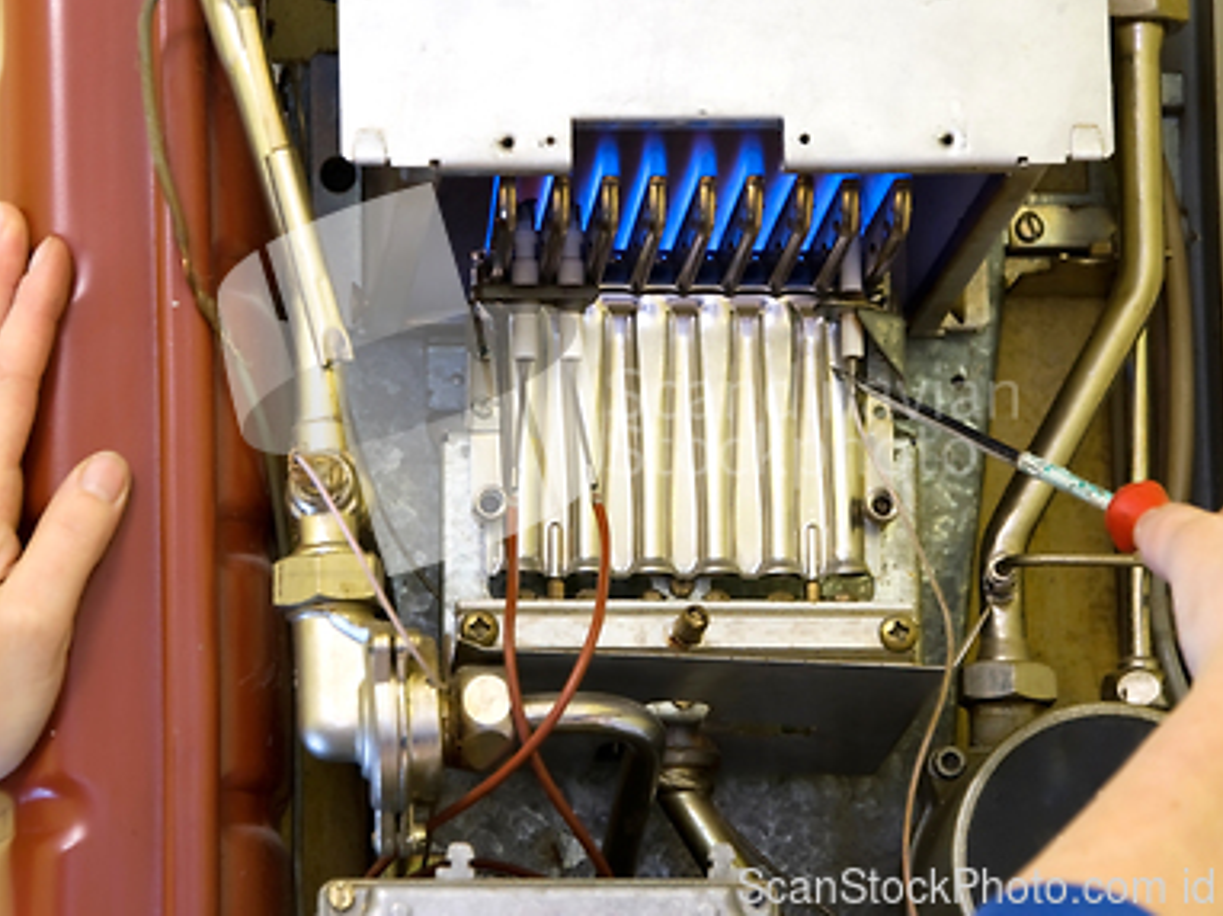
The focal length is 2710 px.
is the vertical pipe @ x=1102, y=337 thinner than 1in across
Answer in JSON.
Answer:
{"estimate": true}
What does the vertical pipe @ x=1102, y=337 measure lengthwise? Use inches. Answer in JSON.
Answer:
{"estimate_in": 10.3}
